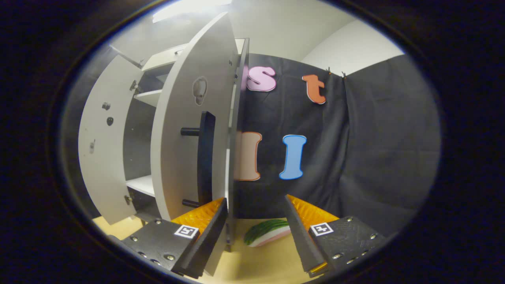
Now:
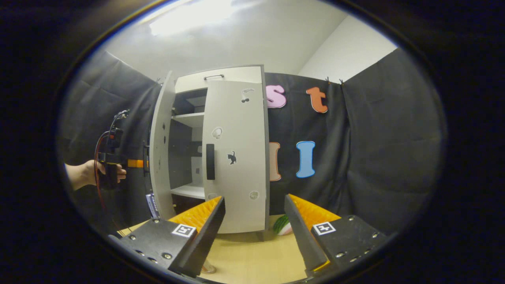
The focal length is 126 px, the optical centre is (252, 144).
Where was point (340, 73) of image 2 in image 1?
[344, 66]
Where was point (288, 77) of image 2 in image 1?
[283, 61]
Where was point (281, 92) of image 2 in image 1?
[272, 75]
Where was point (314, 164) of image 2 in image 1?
[302, 164]
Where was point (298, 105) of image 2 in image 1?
[290, 92]
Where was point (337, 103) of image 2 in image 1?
[337, 97]
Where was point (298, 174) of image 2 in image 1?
[282, 175]
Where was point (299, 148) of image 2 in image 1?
[286, 143]
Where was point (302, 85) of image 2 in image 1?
[298, 70]
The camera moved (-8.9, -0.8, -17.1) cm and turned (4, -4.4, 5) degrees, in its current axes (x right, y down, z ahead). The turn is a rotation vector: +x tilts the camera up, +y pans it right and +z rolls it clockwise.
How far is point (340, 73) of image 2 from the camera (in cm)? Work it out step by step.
Match in image 1: (344, 66)
Lens distortion: too large to triangulate
Estimated depth ~ 99.4 cm
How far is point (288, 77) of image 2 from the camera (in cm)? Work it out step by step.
Match in image 1: (283, 61)
Lens distortion: too large to triangulate
Estimated depth ~ 93.8 cm
